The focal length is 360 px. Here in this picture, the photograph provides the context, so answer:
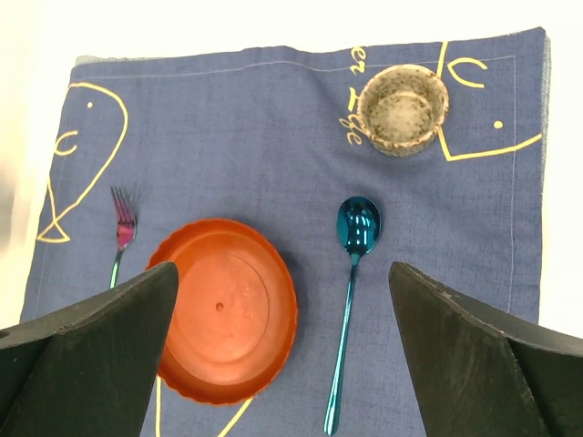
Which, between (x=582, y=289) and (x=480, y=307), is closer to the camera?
(x=480, y=307)

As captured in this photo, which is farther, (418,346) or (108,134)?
(108,134)

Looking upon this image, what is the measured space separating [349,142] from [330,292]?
14.1 cm

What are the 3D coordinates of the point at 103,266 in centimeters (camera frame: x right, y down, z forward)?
(-21.5, 5.1, 40.5)

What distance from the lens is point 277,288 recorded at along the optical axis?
1.096ft

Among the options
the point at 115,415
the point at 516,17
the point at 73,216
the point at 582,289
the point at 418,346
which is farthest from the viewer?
the point at 73,216

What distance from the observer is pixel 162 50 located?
42.6cm

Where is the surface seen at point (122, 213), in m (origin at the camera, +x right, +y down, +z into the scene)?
(-0.193, -0.009, 0.407)

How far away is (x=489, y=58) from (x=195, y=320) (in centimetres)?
36.7

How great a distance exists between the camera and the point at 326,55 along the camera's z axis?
356 millimetres

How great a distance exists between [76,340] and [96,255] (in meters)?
0.376

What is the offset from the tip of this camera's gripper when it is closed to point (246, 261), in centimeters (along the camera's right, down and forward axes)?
(-4.0, 1.9, 20.0)

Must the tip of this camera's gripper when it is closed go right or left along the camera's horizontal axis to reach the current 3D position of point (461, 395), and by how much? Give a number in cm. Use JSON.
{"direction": "right", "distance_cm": 4.7}

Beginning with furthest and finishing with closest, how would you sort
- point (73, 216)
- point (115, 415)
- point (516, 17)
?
point (73, 216)
point (516, 17)
point (115, 415)

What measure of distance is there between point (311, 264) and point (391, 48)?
0.217 metres

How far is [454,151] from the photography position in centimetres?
30.9

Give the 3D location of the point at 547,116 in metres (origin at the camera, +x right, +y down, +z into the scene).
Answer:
(0.212, -0.087, 0.291)

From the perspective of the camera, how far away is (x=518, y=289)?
0.279m

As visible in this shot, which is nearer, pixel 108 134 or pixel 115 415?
pixel 115 415

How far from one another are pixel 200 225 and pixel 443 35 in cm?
29.2

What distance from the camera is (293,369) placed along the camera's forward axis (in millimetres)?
323

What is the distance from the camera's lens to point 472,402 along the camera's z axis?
0.086 m

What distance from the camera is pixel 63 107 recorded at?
462 mm

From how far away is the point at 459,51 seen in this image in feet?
1.044

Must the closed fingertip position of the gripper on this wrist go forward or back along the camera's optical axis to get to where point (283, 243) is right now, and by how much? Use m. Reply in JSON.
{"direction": "forward", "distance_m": 0.194}

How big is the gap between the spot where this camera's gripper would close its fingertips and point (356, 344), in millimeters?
193
